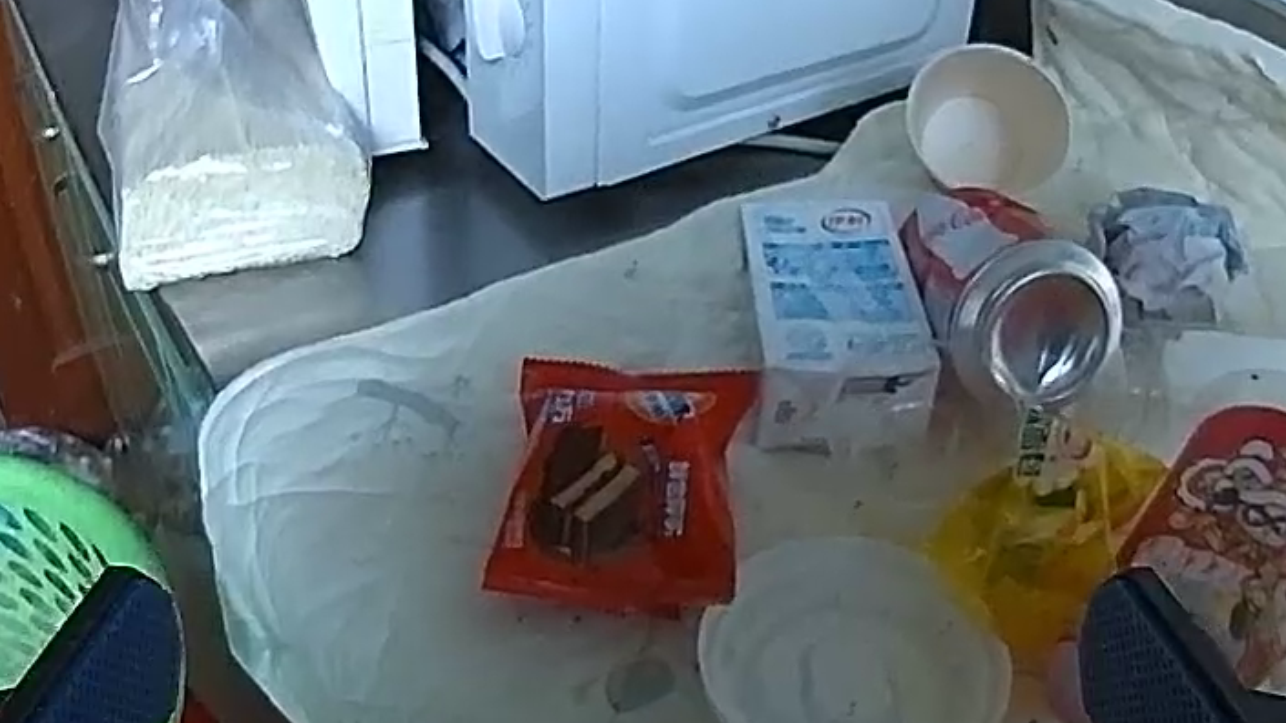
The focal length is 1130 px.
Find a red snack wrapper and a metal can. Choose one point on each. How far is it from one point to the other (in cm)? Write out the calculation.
Red snack wrapper: pixel (610, 482), depth: about 35.9 cm
Metal can: pixel (1029, 305), depth: about 36.5 cm
Difference across the image: about 15.3 cm
Depth difference = 36.5 - 35.9 = 0.6 cm
Distance = sqrt(difference across the image^2 + depth difference^2) = sqrt(15.3^2 + 0.6^2) = 15.3 cm
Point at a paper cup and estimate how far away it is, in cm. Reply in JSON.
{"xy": [985, 117], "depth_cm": 48.5}
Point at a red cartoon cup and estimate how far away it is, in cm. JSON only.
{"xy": [1257, 523], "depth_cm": 29.1}
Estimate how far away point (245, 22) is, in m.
0.510
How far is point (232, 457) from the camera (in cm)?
39.9
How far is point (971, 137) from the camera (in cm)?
48.6
